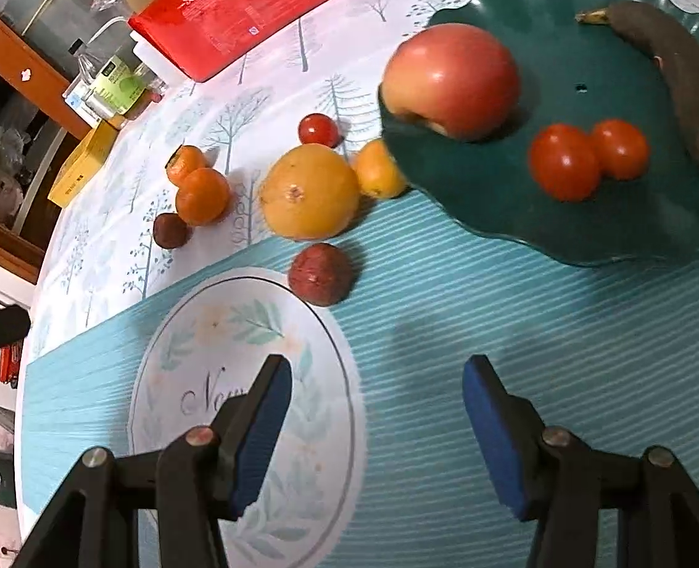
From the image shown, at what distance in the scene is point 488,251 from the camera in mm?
167

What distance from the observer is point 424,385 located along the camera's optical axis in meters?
0.159

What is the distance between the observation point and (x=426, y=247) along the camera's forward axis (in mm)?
184

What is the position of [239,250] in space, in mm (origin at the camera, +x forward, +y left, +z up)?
(253, 77, 22)

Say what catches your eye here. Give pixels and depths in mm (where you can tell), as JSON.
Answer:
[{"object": "big yellow-orange citrus", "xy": [309, 192], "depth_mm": 180}, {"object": "apple", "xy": [453, 80], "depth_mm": 140}, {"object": "blackened banana", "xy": [684, 86]}, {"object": "dark red fruit", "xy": [320, 273], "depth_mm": 180}, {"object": "tomato", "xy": [318, 129], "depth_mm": 234}, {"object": "dark green wavy plate", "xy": [622, 253], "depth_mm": 113}]

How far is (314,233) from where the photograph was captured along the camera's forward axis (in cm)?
19.5

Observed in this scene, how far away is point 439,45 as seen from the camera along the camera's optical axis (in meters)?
0.142

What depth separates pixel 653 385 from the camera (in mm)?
109

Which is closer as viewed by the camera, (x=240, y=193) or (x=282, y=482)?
(x=282, y=482)

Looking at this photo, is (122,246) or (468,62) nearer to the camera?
(468,62)

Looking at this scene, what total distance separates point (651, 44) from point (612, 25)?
0.138ft

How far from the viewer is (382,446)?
15.7 centimetres

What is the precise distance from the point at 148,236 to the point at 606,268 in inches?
14.52

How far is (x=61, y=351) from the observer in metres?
0.365

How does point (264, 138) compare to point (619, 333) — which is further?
point (264, 138)

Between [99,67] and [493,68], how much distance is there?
677 mm

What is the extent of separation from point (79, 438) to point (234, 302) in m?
0.250

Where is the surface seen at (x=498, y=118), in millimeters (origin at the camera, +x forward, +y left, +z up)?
(157, -70, 78)
